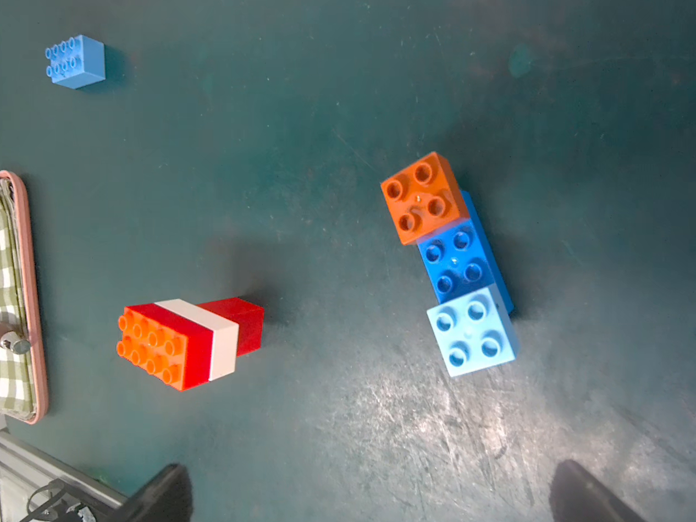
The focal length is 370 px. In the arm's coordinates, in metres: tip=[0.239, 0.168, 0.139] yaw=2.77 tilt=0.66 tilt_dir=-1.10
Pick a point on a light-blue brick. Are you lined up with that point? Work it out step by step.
Light-blue brick: at (471, 330)
Going straight down, the gripper lands at: (477, 365)
Offset right in the picture: about 0.005 m
Offset up in the picture: about 0.025 m
Picture right, in the arm's axes = (cos(yaw), sin(yaw)) = (cos(2.77), sin(2.77)) = (-0.932, 0.363)
Picture up, in the arm's axes = (-sin(yaw), cos(yaw)) = (-0.363, -0.932)
Move = offset right * picture right + offset up * picture up = 0.005 * (-0.932, 0.363) + 0.025 * (-0.363, -0.932) = (-0.014, -0.021) m
Target = tip + move = (0.239, 0.168) + (-0.014, -0.021) = (0.225, 0.147) m
Distance to move = sqrt((-0.014)^2 + (-0.021)^2) = 0.025 m
Lined up (within 0.02 m)? 0.025 >= 0.02, so no
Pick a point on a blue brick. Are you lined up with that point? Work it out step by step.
Blue brick: at (457, 262)
Going straight down, the gripper lands at: (477, 365)
Offset right in the picture: about -0.006 m
Offset up in the picture: about 0.054 m
Picture right, in the arm's axes = (cos(yaw), sin(yaw)) = (cos(2.77), sin(2.77)) = (-0.932, 0.363)
Picture up, in the arm's axes = (-sin(yaw), cos(yaw)) = (-0.363, -0.932)
Move = offset right * picture right + offset up * picture up = -0.006 * (-0.932, 0.363) + 0.054 * (-0.363, -0.932) = (-0.014, -0.053) m
Target = tip + move = (0.239, 0.168) + (-0.014, -0.053) = (0.225, 0.115) m
Distance to move = sqrt((-0.014)^2 + (-0.053)^2) = 0.055 m
Lined up (within 0.02 m)? 0.055 >= 0.02, so no
